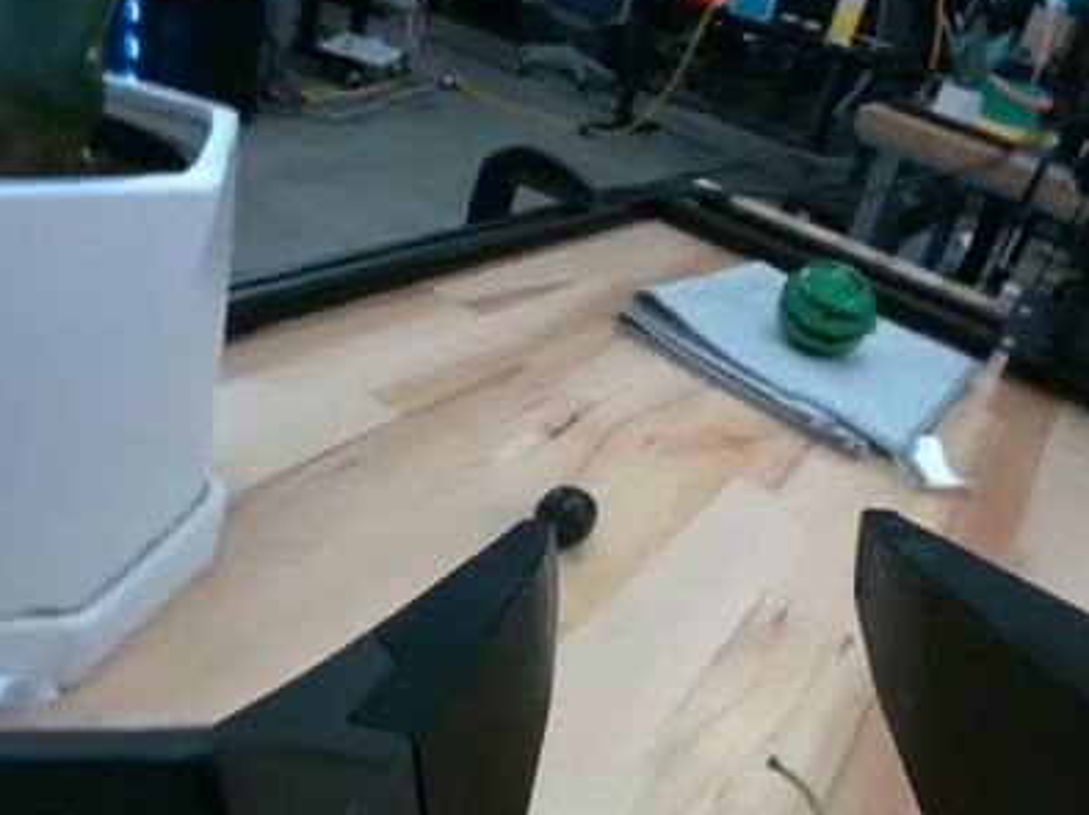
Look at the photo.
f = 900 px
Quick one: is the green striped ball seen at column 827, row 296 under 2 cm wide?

nope

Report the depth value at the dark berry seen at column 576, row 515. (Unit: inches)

That's 13.6 in.

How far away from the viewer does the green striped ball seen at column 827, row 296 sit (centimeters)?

Approximately 55.2 cm.

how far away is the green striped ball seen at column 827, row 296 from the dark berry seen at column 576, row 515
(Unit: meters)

Best guess: 0.274 m.

